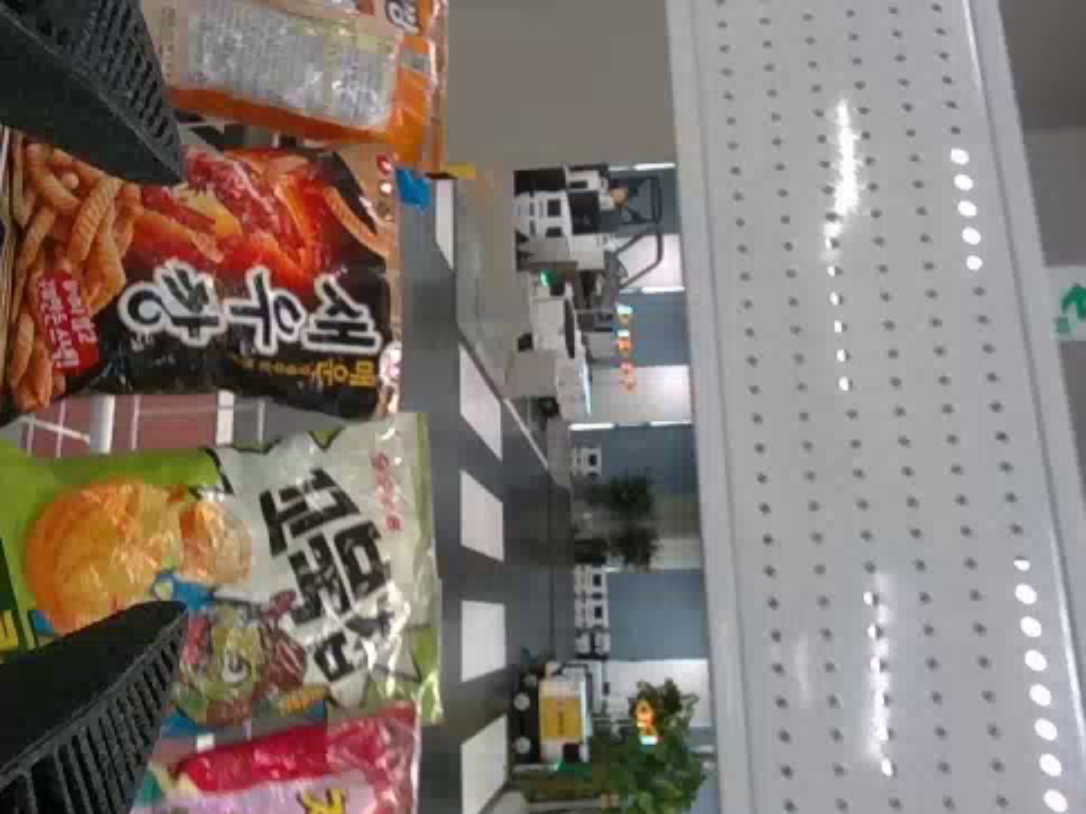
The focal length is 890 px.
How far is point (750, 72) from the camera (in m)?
0.513
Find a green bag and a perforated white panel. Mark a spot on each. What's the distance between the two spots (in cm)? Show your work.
Green bag: at (207, 555), depth ≈ 41.4 cm
Perforated white panel: at (880, 395), depth ≈ 46.2 cm
Gap across the image ≈ 34.3 cm
Depth gap = 46.2 - 41.4 = 4.8 cm
Distance = sqrt(gap across the image^2 + depth gap^2) = sqrt(34.3^2 + 4.8^2) = 34.6 cm
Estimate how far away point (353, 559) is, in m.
0.450
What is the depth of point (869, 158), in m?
0.494
